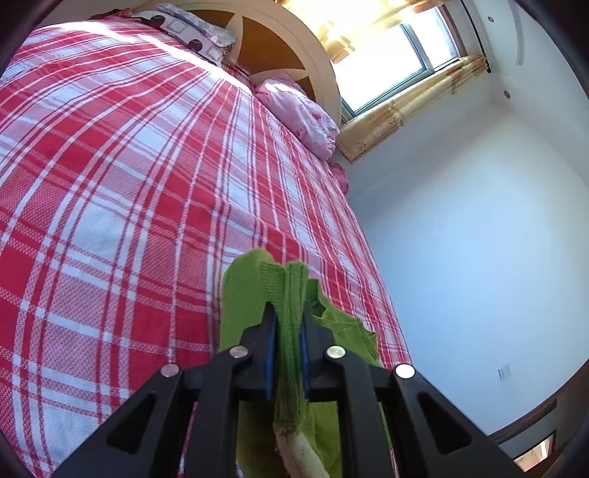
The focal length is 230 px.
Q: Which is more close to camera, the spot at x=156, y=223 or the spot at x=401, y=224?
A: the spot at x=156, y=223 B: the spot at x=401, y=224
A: A: the spot at x=156, y=223
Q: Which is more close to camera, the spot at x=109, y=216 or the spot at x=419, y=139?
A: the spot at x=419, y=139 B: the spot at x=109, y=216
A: B: the spot at x=109, y=216
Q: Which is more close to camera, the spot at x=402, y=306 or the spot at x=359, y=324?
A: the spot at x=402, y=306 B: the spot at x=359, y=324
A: B: the spot at x=359, y=324
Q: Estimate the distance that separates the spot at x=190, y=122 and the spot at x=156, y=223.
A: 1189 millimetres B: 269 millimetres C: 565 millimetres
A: B: 269 millimetres
